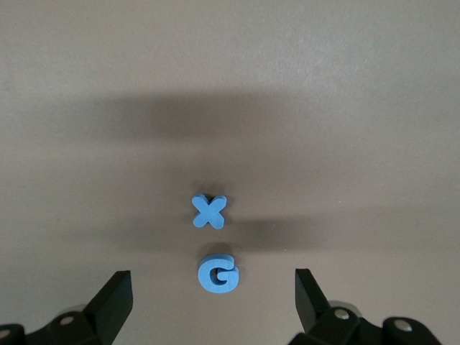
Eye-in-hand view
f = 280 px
The camera's distance to the blue cross-shaped letter comes out to 0.20 m.
